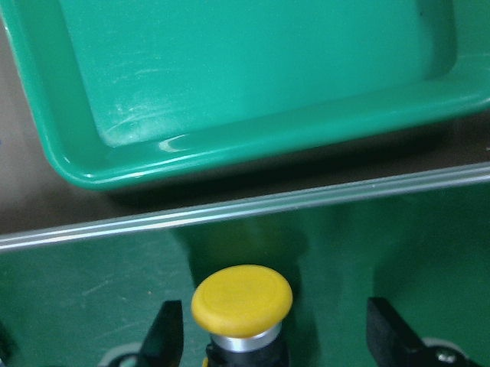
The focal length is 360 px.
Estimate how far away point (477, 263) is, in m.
0.147
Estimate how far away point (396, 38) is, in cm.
19.2
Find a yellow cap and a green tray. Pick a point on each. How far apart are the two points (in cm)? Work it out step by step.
Yellow cap: at (240, 301), depth: about 13.8 cm
Green tray: at (147, 89), depth: about 20.6 cm
Difference in the image plane: about 11.4 cm
Depth difference = 20.6 - 13.8 = 6.8 cm
Total distance = sqrt(difference in the image plane^2 + depth difference^2) = sqrt(11.4^2 + 6.8^2) = 13.3 cm
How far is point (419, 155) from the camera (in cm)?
20.6
